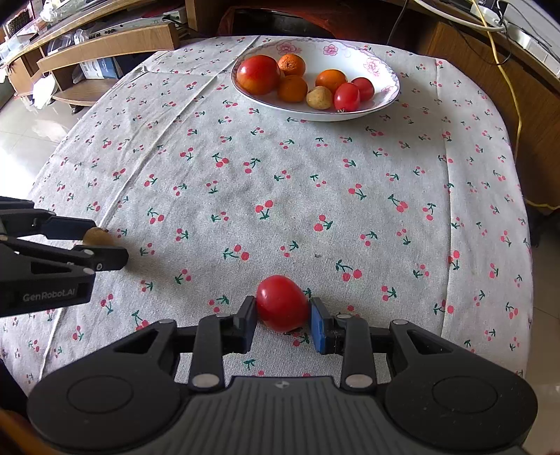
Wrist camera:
(1) How do point <377, 208> and point <459, 344> compare, which is closer to the camera?
Solution: Of point <377, 208> and point <459, 344>, the lower depth value goes to point <459, 344>.
(2) Verify: point <106, 124> has smaller depth from the camera than point <65, 230>. Answer yes or no.
Solution: No.
(3) In three-dimensional space, how far apart are point <137, 281> and point <255, 30>?
Solution: From point <137, 281> to point <255, 30> it is 48.1 centimeters.
(4) I'm checking: point <191, 195> further than 10 centimeters from the camera? Answer yes or no.
Solution: Yes.
(5) Length of the straight line joining point <459, 344> and point <106, 124>?
Solution: Point <459, 344> and point <106, 124> are 44.2 centimeters apart.
(6) Quick one: point <137, 281> or point <255, 30>, which is farther out from the camera?
Solution: Ranking point <255, 30> and point <137, 281> by depth, the farther comes out as point <255, 30>.
(7) Between point <191, 195> and point <65, 230>, what's the distance?
Solution: The actual distance between point <191, 195> and point <65, 230> is close to 11.3 centimeters.
